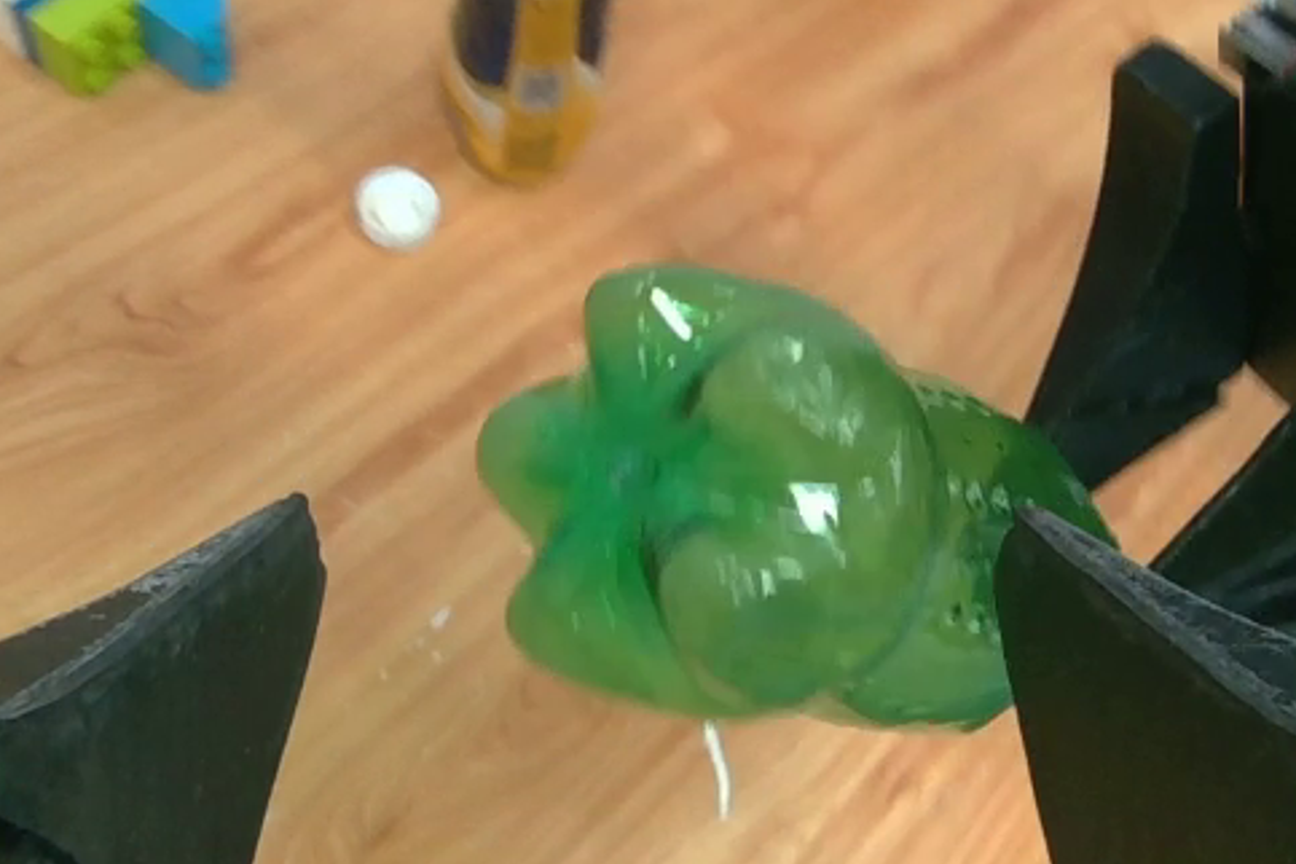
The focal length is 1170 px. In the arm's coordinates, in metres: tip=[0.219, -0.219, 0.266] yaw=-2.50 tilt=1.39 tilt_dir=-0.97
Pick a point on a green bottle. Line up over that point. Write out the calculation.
Green bottle: at (763, 489)
Going straight down, the gripper lands at: (480, 810)
Gap right in the image ≈ 0.012 m
Gap up in the image ≈ 0.002 m
Image right, in the arm's axes = (cos(yaw), sin(yaw)) = (cos(-2.50), sin(-2.50)) = (-0.801, -0.598)
Image up, in the arm's axes = (-sin(yaw), cos(yaw)) = (0.598, -0.801)
Move = gap right × image right + gap up × image up = 0.012 × (-0.801, -0.598) + 0.002 × (0.598, -0.801) = (-0.008, -0.009) m
Target = tip + move = (0.219, -0.219) + (-0.008, -0.009) = (0.211, -0.228) m
Length of the move = √((-0.008)² + (-0.009)²) = 0.012 m
Lined up before moving (within 0.02 m)? 0.012 < 0.02, so yes
